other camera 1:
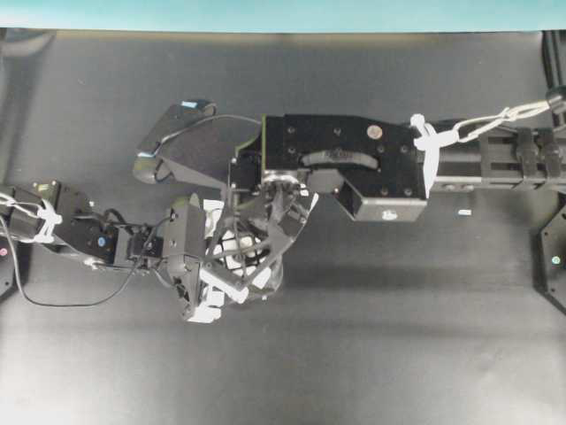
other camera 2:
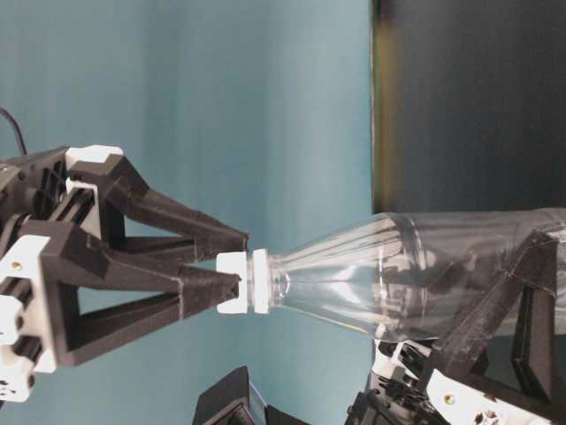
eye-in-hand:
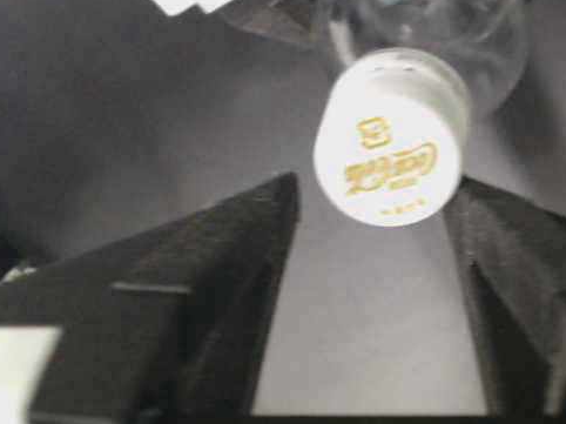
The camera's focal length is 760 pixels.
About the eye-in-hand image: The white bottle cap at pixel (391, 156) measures 0.03 m across.
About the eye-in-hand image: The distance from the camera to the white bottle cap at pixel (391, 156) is 0.15 m.
